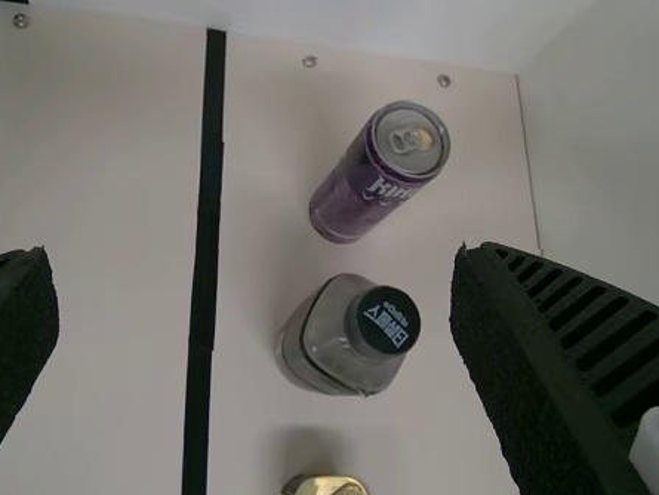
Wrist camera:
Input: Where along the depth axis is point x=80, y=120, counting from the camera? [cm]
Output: Point x=80, y=120 sits about 46.7 cm away.
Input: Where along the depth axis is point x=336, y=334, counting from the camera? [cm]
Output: Point x=336, y=334 sits about 34.2 cm away.
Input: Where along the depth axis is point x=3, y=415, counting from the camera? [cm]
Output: Point x=3, y=415 sits about 9.1 cm away.
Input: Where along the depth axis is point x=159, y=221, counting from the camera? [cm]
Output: Point x=159, y=221 sits about 46.4 cm away.
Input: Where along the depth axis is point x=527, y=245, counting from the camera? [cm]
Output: Point x=527, y=245 sits about 56.1 cm away.
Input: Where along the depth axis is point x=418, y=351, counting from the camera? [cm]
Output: Point x=418, y=351 sits about 50.0 cm away.
